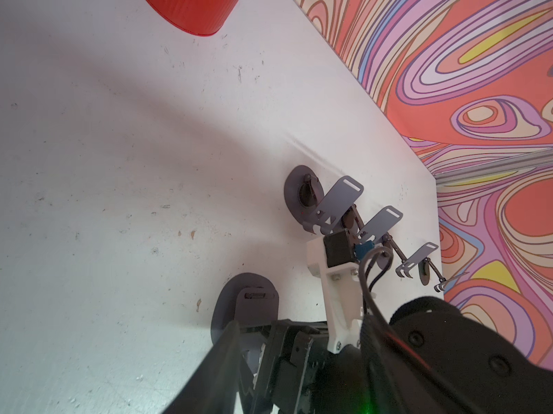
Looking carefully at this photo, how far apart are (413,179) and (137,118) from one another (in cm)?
70.3

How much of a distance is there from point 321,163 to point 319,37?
243 millimetres

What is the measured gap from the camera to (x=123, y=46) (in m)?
0.221

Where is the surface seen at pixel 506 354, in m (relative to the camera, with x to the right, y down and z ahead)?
(0.091, 0.055, 0.086)

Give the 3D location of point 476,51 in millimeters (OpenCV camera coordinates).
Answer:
(423, -307, 453)

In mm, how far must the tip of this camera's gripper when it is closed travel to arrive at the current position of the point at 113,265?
169

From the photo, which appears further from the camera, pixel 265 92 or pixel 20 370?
pixel 265 92

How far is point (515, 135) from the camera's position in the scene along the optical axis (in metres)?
0.621

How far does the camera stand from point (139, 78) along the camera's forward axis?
226 millimetres

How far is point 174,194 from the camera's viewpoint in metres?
0.232

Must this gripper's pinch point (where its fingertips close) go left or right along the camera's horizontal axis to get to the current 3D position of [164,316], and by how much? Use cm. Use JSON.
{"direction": "left", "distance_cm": 10.5}

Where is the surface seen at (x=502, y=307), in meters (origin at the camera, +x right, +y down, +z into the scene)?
(0.654, 0.274, 0.626)

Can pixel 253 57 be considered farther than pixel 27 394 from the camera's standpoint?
Yes

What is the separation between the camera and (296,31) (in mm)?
395

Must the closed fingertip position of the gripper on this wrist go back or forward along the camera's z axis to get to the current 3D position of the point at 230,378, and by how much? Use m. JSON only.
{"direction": "back", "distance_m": 0.022}

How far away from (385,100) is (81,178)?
65.5 centimetres

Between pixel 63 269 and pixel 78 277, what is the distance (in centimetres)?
1.0

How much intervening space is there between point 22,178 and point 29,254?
0.049m

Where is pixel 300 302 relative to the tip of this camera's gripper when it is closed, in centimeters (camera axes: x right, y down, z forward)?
(2.7, 7.2, 21.9)

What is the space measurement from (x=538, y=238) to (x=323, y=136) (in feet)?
2.385

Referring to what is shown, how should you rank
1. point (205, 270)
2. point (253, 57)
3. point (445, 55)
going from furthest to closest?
point (445, 55) > point (253, 57) > point (205, 270)

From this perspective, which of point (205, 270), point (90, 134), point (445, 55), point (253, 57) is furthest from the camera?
point (445, 55)

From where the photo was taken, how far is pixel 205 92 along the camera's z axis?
0.268m

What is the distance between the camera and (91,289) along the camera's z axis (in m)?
0.185

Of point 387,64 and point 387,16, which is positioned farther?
point 387,64

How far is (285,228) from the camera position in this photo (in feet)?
1.037

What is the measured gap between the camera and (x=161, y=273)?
0.216 meters
